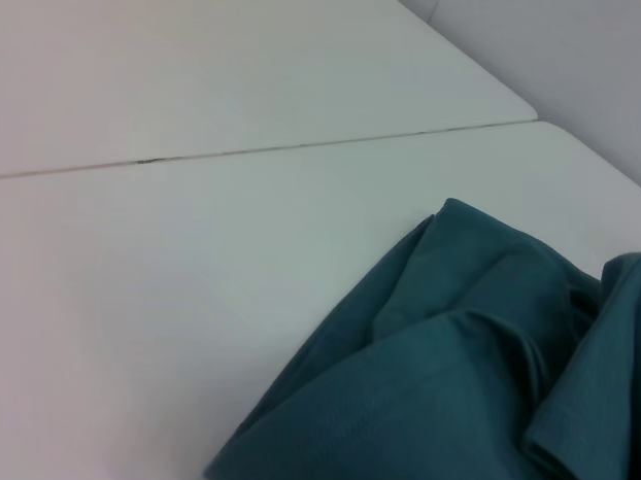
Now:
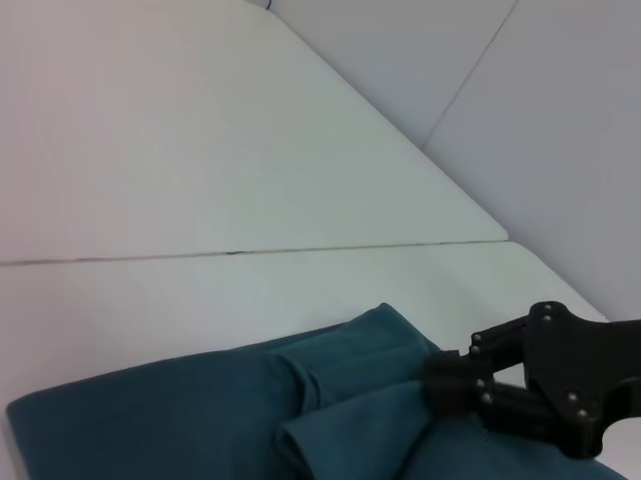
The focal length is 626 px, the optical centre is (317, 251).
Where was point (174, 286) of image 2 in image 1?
[48, 211]
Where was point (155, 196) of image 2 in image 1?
[39, 96]
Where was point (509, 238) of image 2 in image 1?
[539, 117]
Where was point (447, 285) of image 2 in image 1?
[455, 179]
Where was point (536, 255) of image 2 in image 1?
[574, 135]
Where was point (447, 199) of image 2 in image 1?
[460, 77]
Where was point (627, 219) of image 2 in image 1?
out of view
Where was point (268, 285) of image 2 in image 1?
[195, 199]
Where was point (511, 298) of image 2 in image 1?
[541, 187]
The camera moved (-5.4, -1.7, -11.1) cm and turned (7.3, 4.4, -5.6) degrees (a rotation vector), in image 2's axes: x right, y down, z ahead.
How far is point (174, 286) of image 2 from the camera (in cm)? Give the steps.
Match in image 1: (48, 211)
Lens distortion: small
Without the rotation = (48, 211) rotated by (-7.3, -4.4, 5.6) degrees = (-9, 261)
Parallax in x = -9 - 174 = -183 px
Pixels from centre = -9 - 317 = -326 px
Depth = (focal length * move right - pixels from centre * move ahead) / parallax = (626 * (-5.4) - (-326) * (-11.1)) / (-183) = (-3380.4 - 3618.6) / (-183) = -6999 / (-183) = 38.2 cm
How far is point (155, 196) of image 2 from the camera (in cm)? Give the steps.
Match in image 1: (39, 96)
Lens distortion: small
Without the rotation = (39, 96) rotated by (-7.3, -4.4, 5.6) degrees = (1, 146)
Parallax in x = 1 - 155 = -154 px
Pixels from centre = 1 - 317 = -316 px
Depth = (focal length * move right - pixels from centre * move ahead) / parallax = (626 * (-5.4) - (-316) * (-11.1)) / (-154) = (-3380.4 - 3507.6) / (-154) = -6888 / (-154) = 44.7 cm
